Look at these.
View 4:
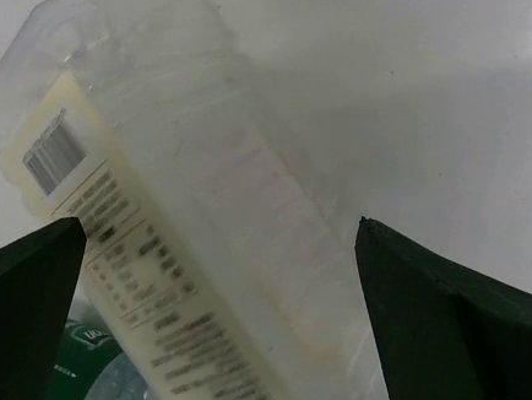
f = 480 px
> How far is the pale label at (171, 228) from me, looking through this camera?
0.138 m
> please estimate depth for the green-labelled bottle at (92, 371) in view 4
0.239 m
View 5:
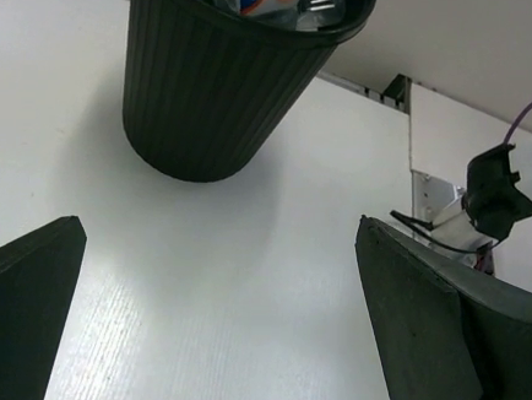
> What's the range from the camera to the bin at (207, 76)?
0.419 m
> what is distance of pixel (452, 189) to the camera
0.739 m
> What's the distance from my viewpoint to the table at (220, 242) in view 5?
0.570 m
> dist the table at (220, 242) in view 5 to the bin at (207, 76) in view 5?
0.219 m
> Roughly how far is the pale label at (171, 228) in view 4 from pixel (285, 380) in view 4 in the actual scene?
0.054 m
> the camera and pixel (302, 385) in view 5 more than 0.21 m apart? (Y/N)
Y
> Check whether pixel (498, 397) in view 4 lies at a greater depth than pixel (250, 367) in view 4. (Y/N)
N
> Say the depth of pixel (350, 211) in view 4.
0.202 m
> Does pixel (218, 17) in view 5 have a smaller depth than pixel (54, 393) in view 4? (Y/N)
N
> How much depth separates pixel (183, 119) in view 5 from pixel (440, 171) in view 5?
0.276 m
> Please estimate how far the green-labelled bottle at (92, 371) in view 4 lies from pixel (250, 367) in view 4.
0.133 m
